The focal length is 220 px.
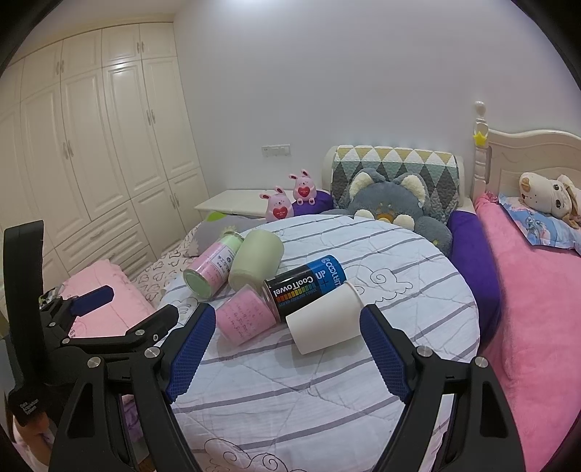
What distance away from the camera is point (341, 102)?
105.6 cm

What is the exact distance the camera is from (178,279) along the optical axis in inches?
17.45

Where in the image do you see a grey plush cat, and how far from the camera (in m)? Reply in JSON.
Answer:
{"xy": [392, 203], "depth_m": 0.870}

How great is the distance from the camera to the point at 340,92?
3.350 ft

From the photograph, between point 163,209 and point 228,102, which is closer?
point 228,102

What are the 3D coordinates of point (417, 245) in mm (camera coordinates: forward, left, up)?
(404, -267, 6)

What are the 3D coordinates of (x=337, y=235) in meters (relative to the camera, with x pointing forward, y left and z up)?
(0.492, -0.114, 0.029)

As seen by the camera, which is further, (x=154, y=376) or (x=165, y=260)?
(x=165, y=260)

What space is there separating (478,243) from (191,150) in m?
2.276

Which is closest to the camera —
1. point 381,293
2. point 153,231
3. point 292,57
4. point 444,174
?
point 381,293

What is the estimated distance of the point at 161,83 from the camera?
1.398 meters

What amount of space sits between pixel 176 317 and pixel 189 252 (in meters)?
1.369

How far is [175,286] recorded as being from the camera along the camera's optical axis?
0.422 metres

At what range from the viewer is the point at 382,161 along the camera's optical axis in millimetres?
985

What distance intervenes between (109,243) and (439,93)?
242.6 cm

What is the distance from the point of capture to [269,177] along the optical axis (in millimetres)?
1645

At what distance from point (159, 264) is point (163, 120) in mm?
1307

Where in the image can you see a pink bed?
[537,291]

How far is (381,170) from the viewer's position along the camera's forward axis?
98.1 centimetres
